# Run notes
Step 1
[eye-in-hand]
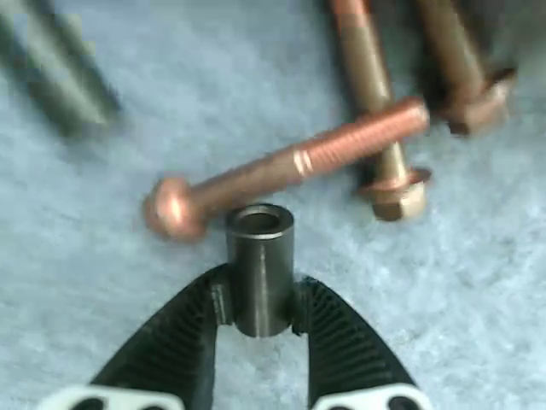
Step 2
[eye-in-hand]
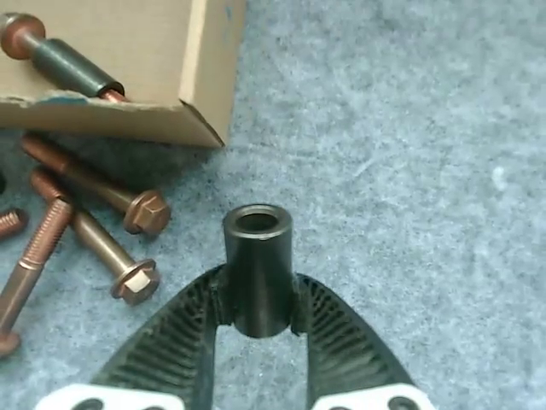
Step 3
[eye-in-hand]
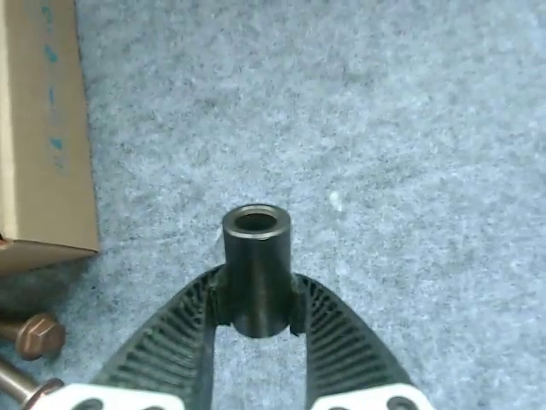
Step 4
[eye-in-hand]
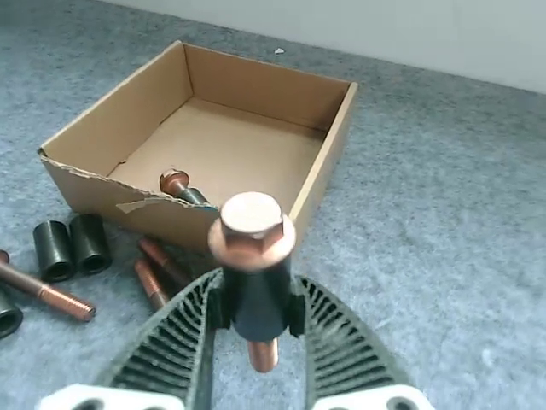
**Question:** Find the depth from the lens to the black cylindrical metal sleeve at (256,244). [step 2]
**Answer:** The camera is 10.1 centimetres from the black cylindrical metal sleeve at (256,244).

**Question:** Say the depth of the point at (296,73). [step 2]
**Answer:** 16.9 centimetres from the camera.

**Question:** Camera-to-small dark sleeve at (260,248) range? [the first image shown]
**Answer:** Approximately 10.1 centimetres.

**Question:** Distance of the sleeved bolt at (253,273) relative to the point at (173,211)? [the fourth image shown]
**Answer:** ~13.7 centimetres

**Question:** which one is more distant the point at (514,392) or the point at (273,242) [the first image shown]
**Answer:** The more distant is the point at (514,392).

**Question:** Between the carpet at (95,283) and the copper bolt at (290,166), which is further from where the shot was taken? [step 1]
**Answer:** The carpet is further away.

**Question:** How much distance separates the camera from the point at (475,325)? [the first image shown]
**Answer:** 13.5 centimetres, roughly.

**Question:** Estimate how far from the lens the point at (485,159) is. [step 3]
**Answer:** 16.8 centimetres.

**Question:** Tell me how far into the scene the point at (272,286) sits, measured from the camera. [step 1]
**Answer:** The depth is 10.7 centimetres.

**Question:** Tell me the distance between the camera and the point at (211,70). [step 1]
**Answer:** The camera is 10.1 centimetres from the point at (211,70).

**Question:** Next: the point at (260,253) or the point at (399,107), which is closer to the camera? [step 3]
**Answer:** the point at (260,253)

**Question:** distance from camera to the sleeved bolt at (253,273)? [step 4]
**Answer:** The sleeved bolt at (253,273) sits about 8.6 centimetres away.

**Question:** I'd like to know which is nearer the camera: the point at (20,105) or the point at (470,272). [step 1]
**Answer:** The point at (20,105) is nearer.

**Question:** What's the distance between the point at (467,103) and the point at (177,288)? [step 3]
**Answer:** About 15.5 centimetres, straight-line.

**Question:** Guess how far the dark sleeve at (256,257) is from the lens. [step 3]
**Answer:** I'd say 10.2 centimetres.

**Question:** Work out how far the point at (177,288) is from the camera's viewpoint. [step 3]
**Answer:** Approximately 17.4 centimetres.

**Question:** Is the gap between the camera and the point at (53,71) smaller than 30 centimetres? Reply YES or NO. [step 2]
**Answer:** YES

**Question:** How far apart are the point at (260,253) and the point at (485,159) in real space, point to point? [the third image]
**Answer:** I get 12.0 centimetres.

